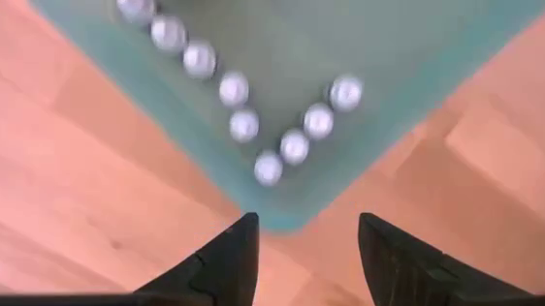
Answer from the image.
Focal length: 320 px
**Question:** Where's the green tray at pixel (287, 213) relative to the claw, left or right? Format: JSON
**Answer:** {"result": "left"}

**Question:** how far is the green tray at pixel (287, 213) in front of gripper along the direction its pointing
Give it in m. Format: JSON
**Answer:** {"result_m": 0.120}

